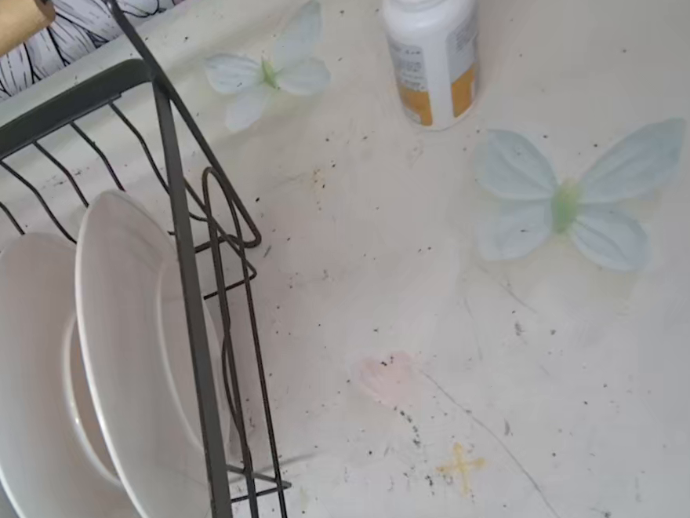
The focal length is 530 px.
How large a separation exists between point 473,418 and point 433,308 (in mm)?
67

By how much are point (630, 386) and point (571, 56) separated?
194 millimetres

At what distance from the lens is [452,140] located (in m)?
0.382

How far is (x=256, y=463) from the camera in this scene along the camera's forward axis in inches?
12.86

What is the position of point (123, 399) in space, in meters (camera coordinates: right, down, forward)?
(-0.087, 0.052, 0.191)

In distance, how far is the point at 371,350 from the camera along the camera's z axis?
33.8cm

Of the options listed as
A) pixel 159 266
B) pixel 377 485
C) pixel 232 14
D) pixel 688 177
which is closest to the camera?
pixel 159 266

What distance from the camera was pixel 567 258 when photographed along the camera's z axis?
334mm

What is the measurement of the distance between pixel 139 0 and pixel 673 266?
1.543 feet

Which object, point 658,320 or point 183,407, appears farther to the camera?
point 658,320

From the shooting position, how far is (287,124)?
42.5cm

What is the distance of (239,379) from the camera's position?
1.157ft

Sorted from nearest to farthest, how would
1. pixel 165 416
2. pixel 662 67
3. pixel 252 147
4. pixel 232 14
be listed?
1. pixel 165 416
2. pixel 662 67
3. pixel 252 147
4. pixel 232 14

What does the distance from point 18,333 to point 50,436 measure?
45 millimetres

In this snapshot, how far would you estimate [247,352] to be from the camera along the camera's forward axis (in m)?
0.359

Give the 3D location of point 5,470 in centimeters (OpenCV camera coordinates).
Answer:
(-13.7, 7.9, 18.2)

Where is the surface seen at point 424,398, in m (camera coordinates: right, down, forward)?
(0.046, 0.080, 0.319)

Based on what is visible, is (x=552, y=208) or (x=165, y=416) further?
(x=552, y=208)

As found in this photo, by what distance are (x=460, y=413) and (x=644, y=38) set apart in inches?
9.20

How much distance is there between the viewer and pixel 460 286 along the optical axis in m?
0.341

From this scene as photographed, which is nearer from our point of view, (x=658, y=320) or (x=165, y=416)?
(x=165, y=416)

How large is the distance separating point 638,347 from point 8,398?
0.312m

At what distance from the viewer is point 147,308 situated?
223 millimetres
